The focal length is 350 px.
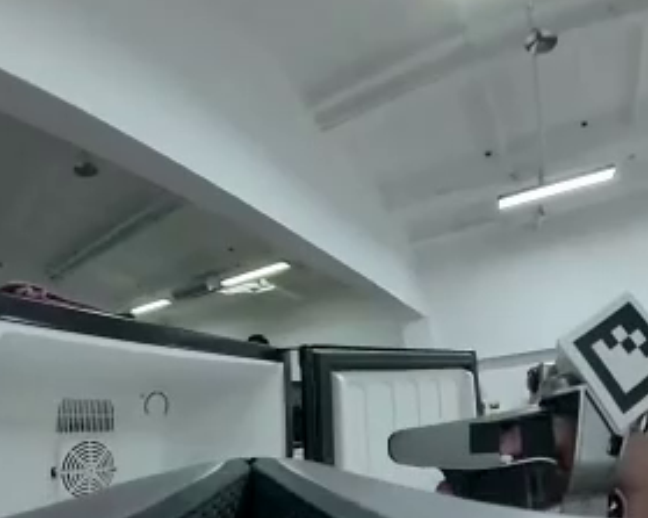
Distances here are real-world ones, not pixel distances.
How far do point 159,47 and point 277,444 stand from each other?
188.0 centimetres

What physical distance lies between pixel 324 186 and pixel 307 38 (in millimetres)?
1156

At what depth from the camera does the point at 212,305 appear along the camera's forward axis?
5.594 m

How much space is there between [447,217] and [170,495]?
493.0 cm

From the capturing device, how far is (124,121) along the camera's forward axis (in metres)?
1.220

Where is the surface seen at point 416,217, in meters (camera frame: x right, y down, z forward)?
(1.211, -0.546, 4.633)

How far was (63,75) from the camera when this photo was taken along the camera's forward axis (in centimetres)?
100.3

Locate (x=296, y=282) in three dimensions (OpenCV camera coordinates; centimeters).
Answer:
(-40.0, 33.7, 511.8)

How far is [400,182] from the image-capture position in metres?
4.130

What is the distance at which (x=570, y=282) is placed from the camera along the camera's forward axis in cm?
418.0

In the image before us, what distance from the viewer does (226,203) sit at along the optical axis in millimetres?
1796

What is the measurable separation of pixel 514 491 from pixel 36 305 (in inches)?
13.73

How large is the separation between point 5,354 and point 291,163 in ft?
7.836

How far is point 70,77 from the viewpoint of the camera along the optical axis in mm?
1030

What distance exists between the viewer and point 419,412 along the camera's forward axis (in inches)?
22.08

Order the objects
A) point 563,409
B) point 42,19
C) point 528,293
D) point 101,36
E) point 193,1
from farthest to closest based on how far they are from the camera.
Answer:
point 528,293
point 193,1
point 101,36
point 42,19
point 563,409

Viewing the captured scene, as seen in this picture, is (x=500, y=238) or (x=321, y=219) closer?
(x=321, y=219)

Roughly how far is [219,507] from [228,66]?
2.433 meters

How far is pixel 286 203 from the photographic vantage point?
2.225m

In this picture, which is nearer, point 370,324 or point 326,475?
point 326,475

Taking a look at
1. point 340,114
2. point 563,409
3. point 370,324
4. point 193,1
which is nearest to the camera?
point 563,409

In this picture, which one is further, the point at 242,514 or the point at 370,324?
the point at 370,324

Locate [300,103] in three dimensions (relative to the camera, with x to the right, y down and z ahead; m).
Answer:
(-0.163, -1.311, 2.865)
